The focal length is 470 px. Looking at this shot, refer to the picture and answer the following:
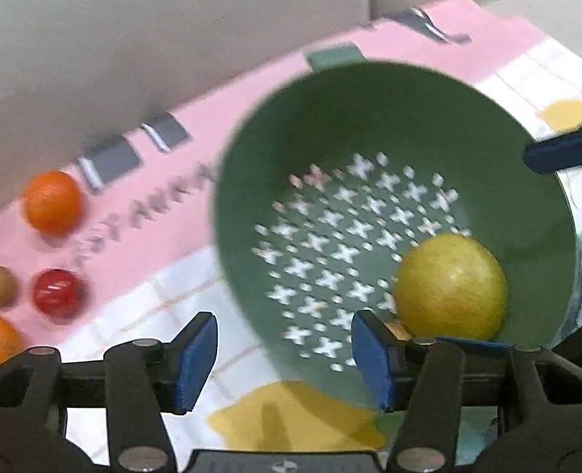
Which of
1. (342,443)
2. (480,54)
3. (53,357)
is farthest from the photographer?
(480,54)

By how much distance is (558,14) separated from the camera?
0.453 metres

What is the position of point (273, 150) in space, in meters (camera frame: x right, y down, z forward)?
(-0.010, -0.049, 0.267)

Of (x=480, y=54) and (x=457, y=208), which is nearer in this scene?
(x=457, y=208)

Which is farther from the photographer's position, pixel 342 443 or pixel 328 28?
pixel 328 28

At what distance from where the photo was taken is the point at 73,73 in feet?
0.950

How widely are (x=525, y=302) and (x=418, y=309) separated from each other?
61 millimetres

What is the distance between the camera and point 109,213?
0.295m

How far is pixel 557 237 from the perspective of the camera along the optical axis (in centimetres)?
22.5

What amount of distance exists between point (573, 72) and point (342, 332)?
30.7 cm

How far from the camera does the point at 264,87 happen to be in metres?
0.354

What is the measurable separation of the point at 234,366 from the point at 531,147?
190mm

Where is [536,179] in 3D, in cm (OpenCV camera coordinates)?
(13.8, -3.1, 24.0)

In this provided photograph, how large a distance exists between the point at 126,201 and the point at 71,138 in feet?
0.235

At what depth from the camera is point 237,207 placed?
0.816 feet

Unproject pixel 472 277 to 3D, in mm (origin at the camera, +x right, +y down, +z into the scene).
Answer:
(93, 22, 231)

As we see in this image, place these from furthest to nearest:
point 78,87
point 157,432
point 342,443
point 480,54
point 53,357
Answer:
1. point 480,54
2. point 78,87
3. point 342,443
4. point 53,357
5. point 157,432

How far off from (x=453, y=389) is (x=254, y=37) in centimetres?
33.6

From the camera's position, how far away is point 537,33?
380 millimetres

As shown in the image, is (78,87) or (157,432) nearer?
(157,432)

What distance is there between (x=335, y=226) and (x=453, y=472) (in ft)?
0.800

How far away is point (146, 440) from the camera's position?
6.7 centimetres

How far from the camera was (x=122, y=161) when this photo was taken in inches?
12.51
